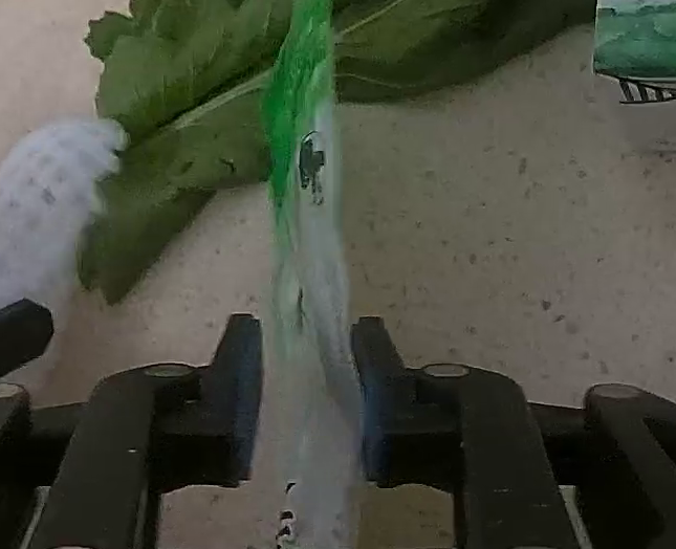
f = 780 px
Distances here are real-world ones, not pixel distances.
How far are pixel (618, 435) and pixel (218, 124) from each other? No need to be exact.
Just about 16 cm.
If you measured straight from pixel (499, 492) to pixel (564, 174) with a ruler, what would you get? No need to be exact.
roughly 11 cm
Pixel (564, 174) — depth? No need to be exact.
Somewhere near 17 cm.
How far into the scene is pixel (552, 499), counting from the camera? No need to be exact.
The camera is 7 cm from pixel (552, 499).
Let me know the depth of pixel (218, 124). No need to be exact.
Depth: 22 cm.
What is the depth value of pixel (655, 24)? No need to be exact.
Maybe 12 cm.
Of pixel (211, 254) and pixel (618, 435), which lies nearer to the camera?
That's pixel (618, 435).
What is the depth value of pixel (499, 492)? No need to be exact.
That's 7 cm.
